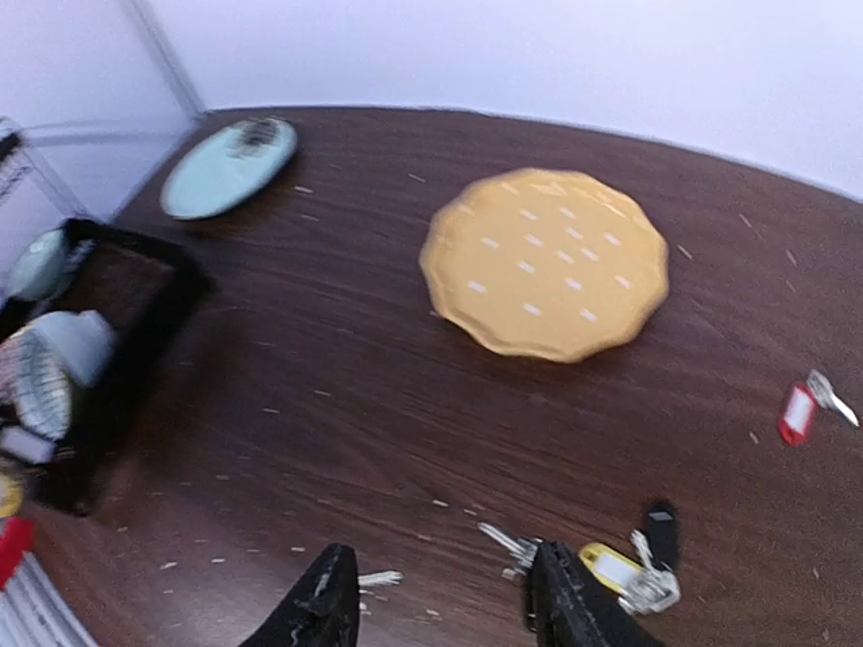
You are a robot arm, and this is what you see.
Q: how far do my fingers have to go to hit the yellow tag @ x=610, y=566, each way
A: 10.6 centimeters to the right, 15.1 centimeters down, 10.1 centimeters forward
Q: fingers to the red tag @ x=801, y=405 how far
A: 32.4 centimeters
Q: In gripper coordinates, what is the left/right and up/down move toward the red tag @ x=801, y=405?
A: 27.3 centimeters to the right, 7.8 centimeters down
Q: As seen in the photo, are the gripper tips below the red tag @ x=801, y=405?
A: yes
